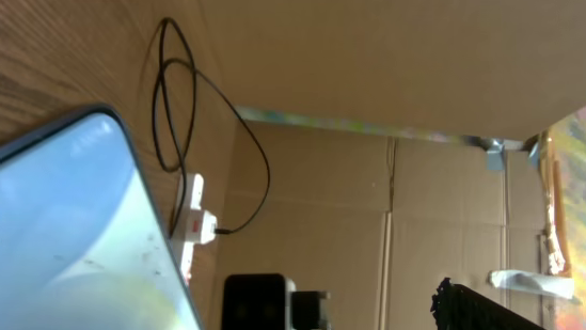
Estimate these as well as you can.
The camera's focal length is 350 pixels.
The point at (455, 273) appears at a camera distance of 897 millimeters.
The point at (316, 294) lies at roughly 215 millimeters from the camera.
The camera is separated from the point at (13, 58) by 195 millimeters.
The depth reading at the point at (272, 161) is 958 millimeters.
